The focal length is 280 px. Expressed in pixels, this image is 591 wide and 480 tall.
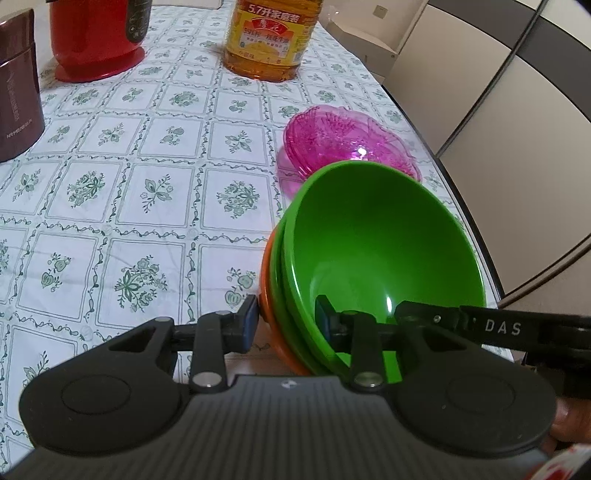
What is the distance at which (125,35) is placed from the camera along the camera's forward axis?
0.328 meters

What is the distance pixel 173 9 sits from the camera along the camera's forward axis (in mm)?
690

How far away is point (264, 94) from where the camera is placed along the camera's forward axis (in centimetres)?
44.3

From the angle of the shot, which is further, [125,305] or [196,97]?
[196,97]

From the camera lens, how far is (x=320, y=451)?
0.039 meters

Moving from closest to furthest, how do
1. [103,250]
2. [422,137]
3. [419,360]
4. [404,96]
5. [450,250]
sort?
[419,360] < [450,250] < [103,250] < [422,137] < [404,96]

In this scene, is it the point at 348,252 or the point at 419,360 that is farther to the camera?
the point at 348,252

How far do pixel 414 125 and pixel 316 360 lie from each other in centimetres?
182.5

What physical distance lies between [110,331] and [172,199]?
5.71 inches

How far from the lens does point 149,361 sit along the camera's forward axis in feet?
0.208

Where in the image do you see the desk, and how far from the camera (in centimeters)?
[155,155], 29.2 centimeters

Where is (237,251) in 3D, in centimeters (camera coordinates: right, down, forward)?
(-4.6, 1.7, 25.4)

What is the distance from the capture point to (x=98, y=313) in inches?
7.04

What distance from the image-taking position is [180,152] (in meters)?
0.305

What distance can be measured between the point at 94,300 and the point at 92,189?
0.128m

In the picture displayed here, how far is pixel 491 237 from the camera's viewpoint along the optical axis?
1.054 metres

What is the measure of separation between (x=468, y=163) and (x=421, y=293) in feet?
4.516

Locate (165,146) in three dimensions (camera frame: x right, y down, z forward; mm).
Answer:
(-150, -107, 305)
